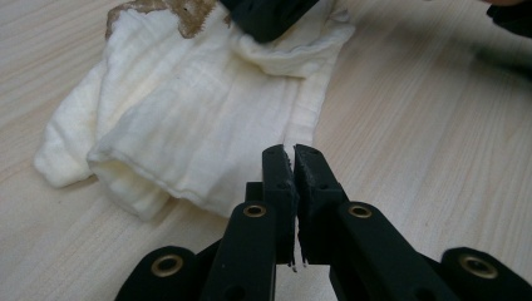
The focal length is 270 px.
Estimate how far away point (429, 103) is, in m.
0.187
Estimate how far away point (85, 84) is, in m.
0.130
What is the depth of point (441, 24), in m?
0.232
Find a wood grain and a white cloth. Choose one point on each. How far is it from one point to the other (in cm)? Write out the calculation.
Wood grain: at (423, 133), depth: about 17.4 cm
White cloth: at (168, 121), depth: about 11.0 cm
Gap in the image plane: about 14.1 cm
Depth gap = 17.4 - 11.0 = 6.4 cm
Distance = sqrt(gap in the image plane^2 + depth gap^2) = sqrt(14.1^2 + 6.4^2) = 15.5 cm
